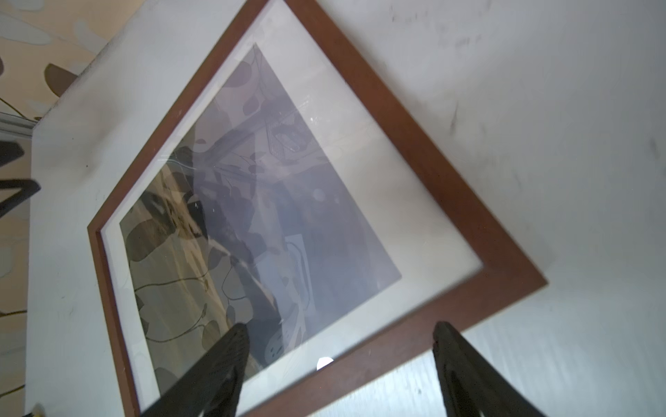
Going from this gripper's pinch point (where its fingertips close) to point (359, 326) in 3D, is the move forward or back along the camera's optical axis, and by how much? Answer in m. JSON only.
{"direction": "forward", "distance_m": 0.084}

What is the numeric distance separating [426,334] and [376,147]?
13.1 centimetres

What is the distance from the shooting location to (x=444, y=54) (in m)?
0.169

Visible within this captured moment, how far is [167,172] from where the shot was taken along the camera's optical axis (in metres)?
0.299

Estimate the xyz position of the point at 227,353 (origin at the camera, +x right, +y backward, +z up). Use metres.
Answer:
(-0.038, -0.079, -0.047)

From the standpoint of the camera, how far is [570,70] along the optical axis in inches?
5.46

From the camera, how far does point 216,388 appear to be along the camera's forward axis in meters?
0.075

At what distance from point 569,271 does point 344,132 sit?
16.9 cm

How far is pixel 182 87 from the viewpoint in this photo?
0.995ft

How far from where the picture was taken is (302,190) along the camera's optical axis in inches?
8.20

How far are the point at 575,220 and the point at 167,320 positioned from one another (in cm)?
38.3

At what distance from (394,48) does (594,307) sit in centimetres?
20.3

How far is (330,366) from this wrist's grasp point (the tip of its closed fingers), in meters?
0.113

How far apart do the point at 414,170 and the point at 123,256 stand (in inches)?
15.94

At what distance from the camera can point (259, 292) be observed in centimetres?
21.9

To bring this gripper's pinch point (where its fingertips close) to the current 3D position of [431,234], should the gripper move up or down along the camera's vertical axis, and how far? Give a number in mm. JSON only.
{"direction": "up", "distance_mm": 30}

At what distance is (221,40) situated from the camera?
0.277 metres

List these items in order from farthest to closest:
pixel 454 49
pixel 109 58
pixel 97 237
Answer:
1. pixel 109 58
2. pixel 97 237
3. pixel 454 49

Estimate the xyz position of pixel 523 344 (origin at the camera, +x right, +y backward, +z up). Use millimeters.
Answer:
(107, -137, -78)

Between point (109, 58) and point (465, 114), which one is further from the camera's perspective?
point (109, 58)

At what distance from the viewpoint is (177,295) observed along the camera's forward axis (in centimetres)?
26.8

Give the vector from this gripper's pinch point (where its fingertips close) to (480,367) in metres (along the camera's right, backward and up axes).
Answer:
(0.044, 0.023, 0.004)

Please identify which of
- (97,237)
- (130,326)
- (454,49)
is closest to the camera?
(454,49)

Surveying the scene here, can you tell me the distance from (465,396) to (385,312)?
9.7 centimetres

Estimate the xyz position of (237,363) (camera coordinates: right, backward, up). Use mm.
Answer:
(-38, -86, -55)

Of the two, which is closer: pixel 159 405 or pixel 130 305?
pixel 159 405

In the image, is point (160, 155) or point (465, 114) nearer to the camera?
point (465, 114)
